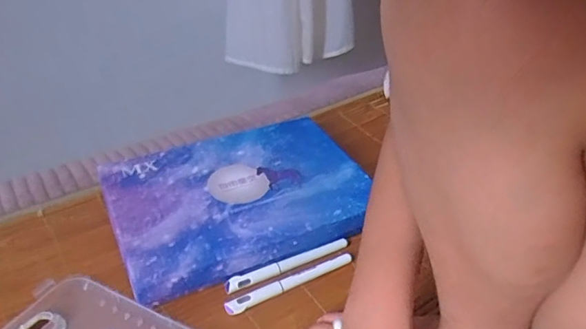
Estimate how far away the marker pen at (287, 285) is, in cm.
44.9
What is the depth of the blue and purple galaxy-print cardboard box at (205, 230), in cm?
51.8
